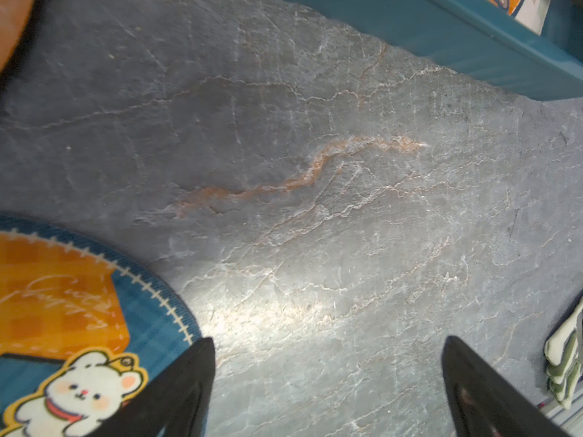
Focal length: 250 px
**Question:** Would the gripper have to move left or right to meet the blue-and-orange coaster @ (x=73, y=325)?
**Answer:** left

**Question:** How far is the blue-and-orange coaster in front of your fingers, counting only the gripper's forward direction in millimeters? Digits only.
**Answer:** 13

